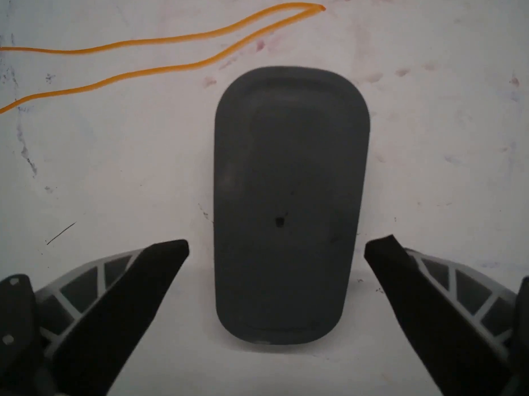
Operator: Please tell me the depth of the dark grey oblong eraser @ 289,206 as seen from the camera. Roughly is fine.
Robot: 11 cm
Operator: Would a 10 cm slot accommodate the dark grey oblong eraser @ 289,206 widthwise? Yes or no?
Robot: Yes
